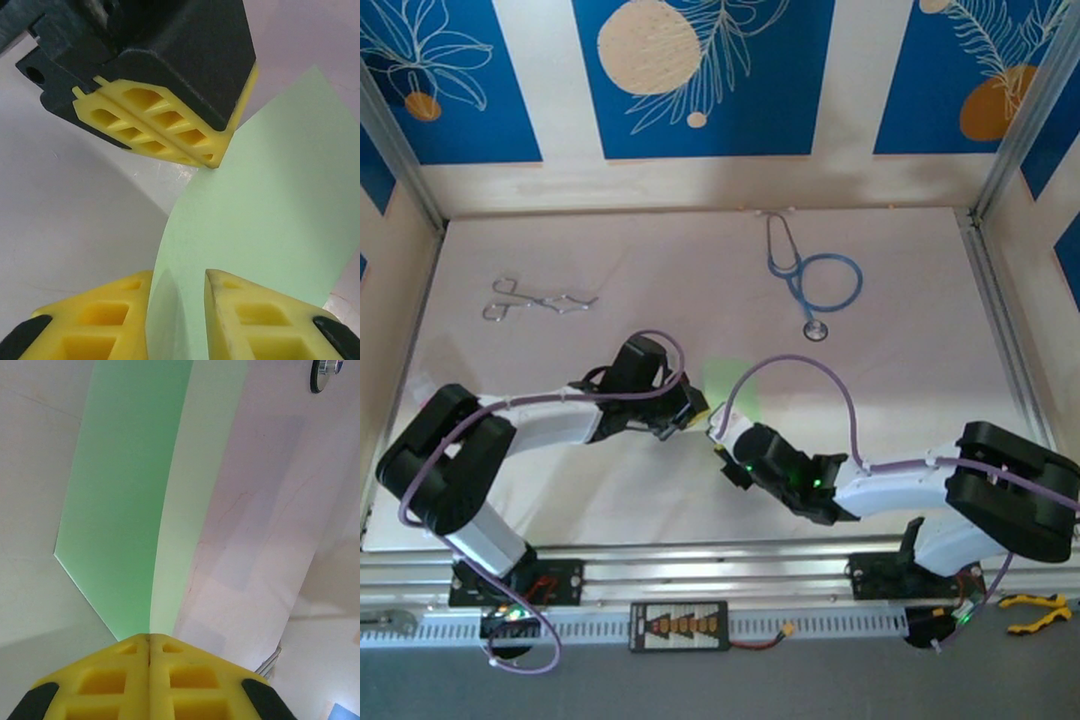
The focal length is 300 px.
<question>How far from the tips of my gripper is the sheet at pixel [122, 510]?
(A) 3.0 cm (B) 5.6 cm</question>
<answer>B</answer>
